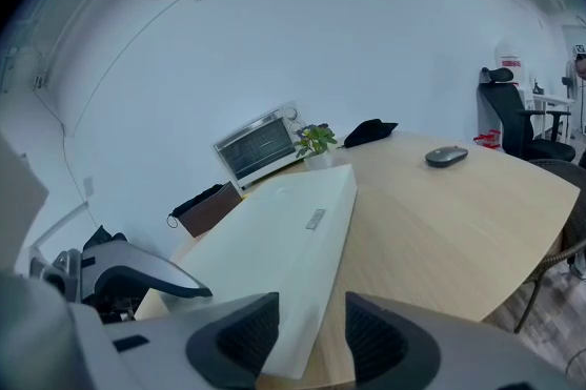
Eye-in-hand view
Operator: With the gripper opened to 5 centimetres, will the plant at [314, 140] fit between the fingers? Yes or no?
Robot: No.
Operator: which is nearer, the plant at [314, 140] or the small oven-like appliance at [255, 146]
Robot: The plant.
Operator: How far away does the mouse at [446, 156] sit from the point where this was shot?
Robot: 247 millimetres.
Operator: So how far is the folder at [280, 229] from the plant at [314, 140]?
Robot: 315 millimetres.
